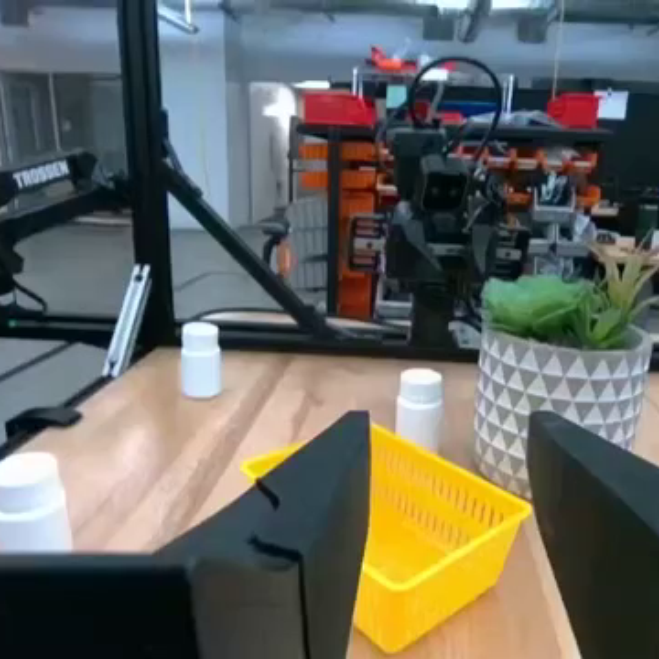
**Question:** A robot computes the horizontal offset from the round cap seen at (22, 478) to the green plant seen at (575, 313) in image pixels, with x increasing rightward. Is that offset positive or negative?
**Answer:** positive

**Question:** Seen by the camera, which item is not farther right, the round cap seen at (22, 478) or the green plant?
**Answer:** the round cap

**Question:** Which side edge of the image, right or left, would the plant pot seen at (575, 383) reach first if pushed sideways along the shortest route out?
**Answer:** right

